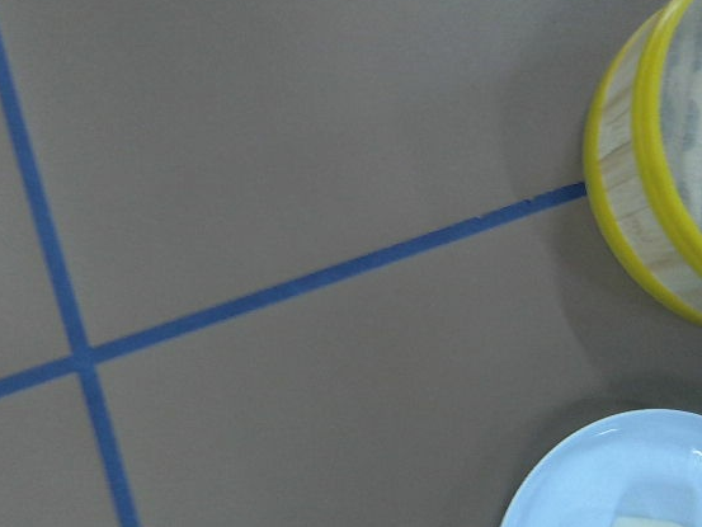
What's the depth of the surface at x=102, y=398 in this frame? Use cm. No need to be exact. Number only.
30
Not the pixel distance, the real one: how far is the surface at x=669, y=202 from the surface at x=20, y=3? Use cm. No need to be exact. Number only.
35
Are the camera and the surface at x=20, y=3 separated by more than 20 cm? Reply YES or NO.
YES
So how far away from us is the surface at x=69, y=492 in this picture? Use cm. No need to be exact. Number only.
29
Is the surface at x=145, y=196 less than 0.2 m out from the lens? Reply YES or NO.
NO
